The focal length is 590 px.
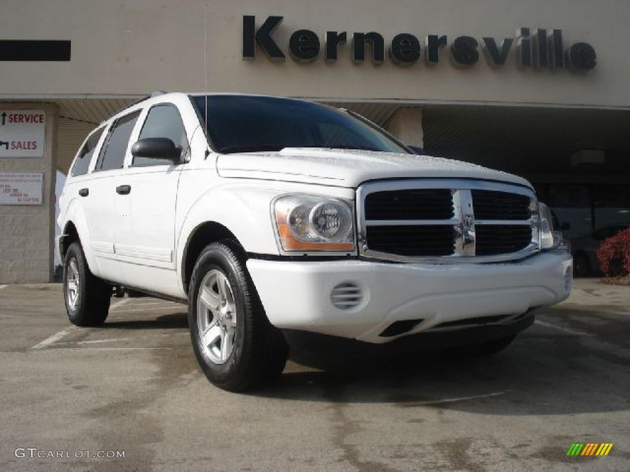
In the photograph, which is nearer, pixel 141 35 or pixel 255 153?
pixel 255 153

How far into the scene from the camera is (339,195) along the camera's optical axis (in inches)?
114

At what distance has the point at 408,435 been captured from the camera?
2637mm

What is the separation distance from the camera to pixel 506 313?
3.18 meters

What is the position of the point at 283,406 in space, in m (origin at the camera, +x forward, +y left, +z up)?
(3.04, 0.16, -0.89)

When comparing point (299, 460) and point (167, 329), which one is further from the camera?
point (167, 329)

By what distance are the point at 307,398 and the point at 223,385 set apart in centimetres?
48

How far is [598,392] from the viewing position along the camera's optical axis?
10.9 ft

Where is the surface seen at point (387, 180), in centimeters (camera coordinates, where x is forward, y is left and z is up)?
(300, -37, 28)

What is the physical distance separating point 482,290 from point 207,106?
2.30m

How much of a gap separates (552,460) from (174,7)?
11162 millimetres

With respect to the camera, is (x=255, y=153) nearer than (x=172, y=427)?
No

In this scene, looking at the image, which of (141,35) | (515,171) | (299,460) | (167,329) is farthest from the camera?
(515,171)

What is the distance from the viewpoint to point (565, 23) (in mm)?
12055

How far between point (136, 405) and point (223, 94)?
2351 millimetres

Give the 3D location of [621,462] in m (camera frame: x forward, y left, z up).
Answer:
(2.33, -1.22, -0.90)

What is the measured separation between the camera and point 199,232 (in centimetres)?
360

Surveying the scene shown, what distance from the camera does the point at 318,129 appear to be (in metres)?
4.33

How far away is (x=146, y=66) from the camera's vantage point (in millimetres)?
11352

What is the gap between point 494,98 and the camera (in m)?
11.8

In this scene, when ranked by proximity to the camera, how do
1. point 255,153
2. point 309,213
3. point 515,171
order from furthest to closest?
point 515,171
point 255,153
point 309,213

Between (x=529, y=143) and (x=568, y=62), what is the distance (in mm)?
4579

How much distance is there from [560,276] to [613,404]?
30.1 inches
